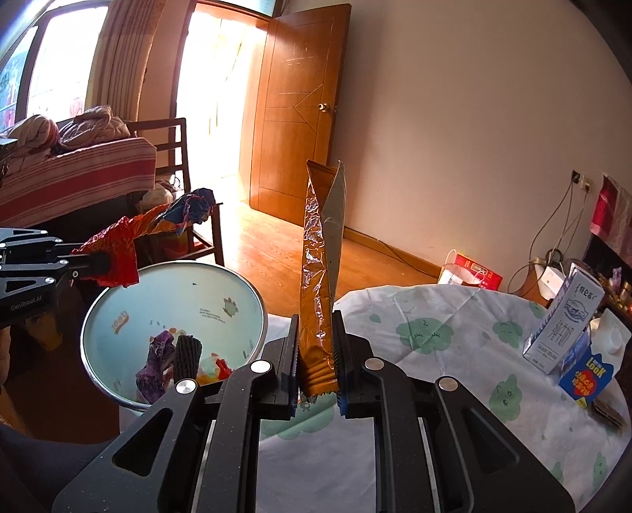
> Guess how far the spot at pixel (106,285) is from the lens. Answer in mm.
153 millimetres
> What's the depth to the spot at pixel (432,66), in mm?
1079 millimetres
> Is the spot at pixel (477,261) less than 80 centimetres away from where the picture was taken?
No
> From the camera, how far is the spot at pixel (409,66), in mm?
1167 millimetres
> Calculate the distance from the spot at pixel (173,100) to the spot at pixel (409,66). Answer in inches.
65.8 inches
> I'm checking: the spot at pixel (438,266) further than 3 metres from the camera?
No
